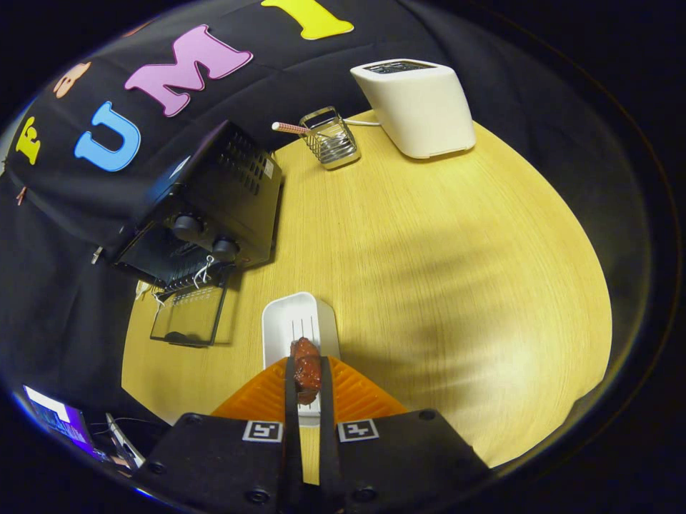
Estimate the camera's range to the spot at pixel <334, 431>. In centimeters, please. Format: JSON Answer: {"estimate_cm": 6.0}
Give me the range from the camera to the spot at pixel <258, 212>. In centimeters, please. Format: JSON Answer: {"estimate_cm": 32.4}
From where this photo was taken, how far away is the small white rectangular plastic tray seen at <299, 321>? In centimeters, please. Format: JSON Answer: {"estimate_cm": 24.3}
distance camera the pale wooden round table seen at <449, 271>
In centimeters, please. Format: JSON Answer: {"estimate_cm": 21.8}
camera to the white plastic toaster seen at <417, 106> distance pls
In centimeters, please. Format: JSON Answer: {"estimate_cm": 21.3}
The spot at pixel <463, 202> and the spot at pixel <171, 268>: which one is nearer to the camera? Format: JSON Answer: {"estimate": "spot at pixel <463, 202>"}
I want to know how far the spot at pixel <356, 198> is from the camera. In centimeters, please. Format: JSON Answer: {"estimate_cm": 34.4}
